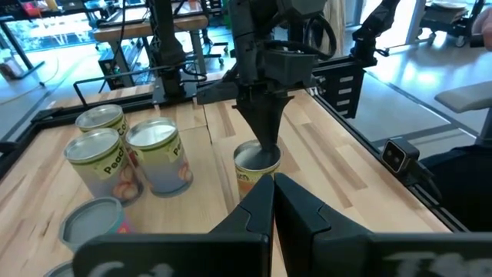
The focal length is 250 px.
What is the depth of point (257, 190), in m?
0.087
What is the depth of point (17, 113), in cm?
248.4
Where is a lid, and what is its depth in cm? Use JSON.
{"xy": [96, 141], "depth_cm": 32.9}
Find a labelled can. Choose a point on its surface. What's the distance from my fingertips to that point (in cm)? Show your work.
Where the fingertips would meet: at (271, 184), depth ≈ 11.0 cm
Labelled can: at (152, 137), depth ≈ 32.6 cm
Ahead = object depth − fingertip depth = 32.6 − 11.0 = 21.6 cm
Right of the fingertips ≈ -13.6 cm
Down from the fingertips ≈ -2.4 cm
Straight-line distance = √(ahead² + right² + down²) = √(21.6² + (-13.6)² + (-2.4)²) = 25.6 cm
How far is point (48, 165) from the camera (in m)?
0.526
